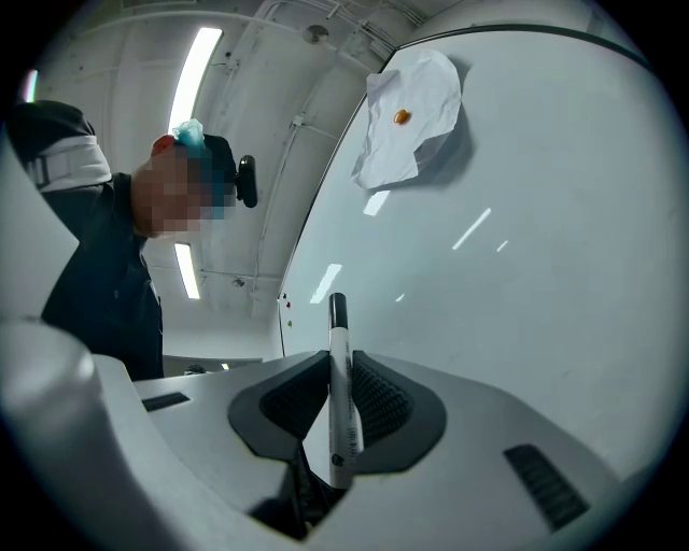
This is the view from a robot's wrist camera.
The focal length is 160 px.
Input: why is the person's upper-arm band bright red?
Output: It isn't red, it's white.
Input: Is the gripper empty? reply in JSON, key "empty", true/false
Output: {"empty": false}
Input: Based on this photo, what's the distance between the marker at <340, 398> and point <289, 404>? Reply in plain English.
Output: A string stretched from the marker at <340, 398> to point <289, 404> would measure 42 mm.
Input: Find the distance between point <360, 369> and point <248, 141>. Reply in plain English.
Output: Point <360, 369> and point <248, 141> sit about 2272 mm from each other.
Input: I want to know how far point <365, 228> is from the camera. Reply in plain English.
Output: Point <365, 228> appears at a camera distance of 295 mm.
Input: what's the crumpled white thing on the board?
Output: It's a wrinkled sheet of paper.
